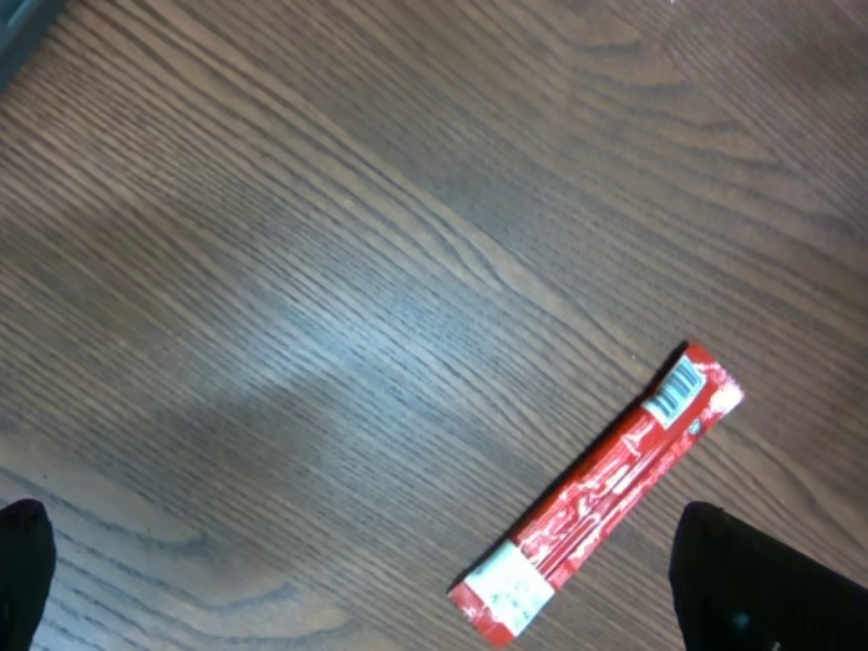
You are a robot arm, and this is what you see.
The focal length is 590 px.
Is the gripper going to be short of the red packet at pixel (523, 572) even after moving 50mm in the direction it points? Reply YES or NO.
YES.
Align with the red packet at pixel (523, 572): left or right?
Right, I think.
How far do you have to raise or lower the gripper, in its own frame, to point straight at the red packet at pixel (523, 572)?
The gripper should go 123mm down.
